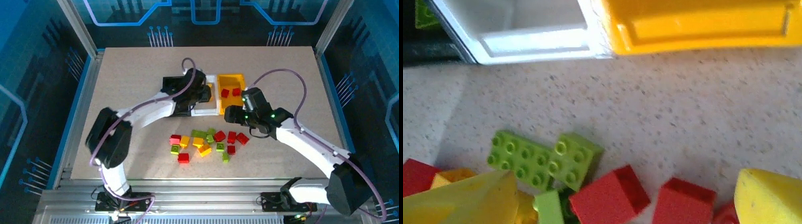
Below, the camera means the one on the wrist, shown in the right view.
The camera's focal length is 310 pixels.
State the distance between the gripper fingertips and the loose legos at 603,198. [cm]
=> It's 12.0 cm.
